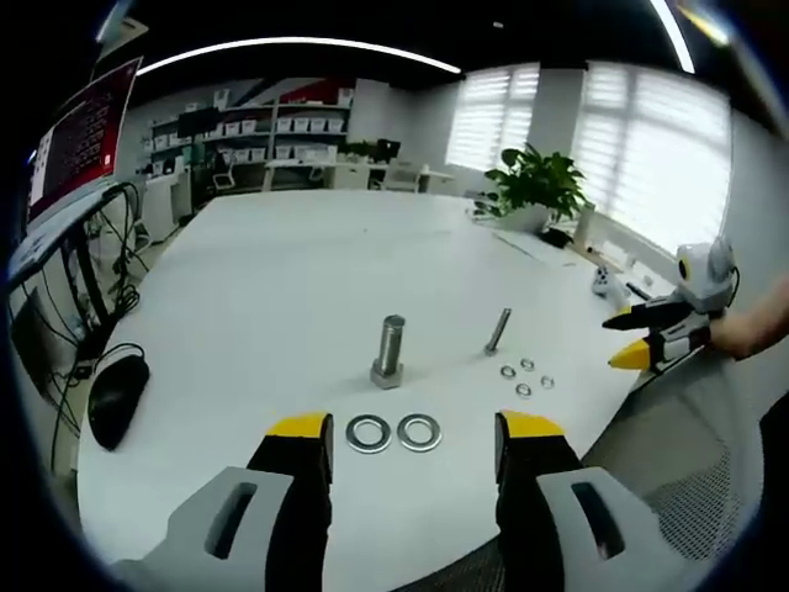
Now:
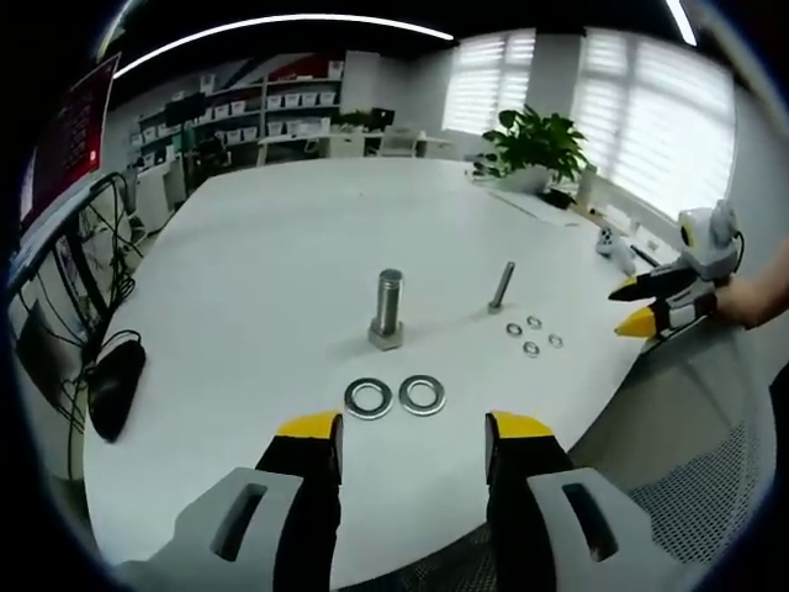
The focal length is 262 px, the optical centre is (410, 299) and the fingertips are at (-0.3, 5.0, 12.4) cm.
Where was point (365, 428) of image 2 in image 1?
[365, 461]
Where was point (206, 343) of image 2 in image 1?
[210, 367]
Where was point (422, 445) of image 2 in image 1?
[417, 478]
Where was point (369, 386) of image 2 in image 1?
[369, 422]
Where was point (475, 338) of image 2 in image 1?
[470, 380]
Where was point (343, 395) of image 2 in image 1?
[344, 429]
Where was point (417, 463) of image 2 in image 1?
[412, 493]
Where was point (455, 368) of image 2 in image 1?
[451, 407]
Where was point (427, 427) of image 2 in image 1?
[422, 462]
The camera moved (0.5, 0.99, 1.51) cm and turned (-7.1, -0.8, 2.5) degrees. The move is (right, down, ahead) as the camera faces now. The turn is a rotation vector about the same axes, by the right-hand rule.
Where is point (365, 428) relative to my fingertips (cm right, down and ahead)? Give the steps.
In image 1: (365, 461)
Lens distortion: too large to triangulate
Depth by eye ≈ 16.7 cm
Right of the camera ≈ -3.2 cm
Down from the camera ≈ 9.1 cm
Offset = (right, down, depth) − fingertips = (-3.2, 9.1, 16.7) − (-0.3, 5.0, 12.4) = (-2.9, 4.1, 4.3) cm
If I closed now, would that point be between the fingertips? no
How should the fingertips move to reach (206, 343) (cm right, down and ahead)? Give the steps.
In image 1: (210, 367)
Lens distortion: too large to triangulate
Depth by eye ≈ 19.6 cm
Right of the camera ≈ -20.0 cm
Down from the camera ≈ 4.3 cm
Offset = (right, down, depth) − fingertips = (-20.0, 4.3, 19.6) − (-0.3, 5.0, 12.4) = (-19.7, -0.7, 7.2) cm
If I closed now, would that point be between the fingertips? no
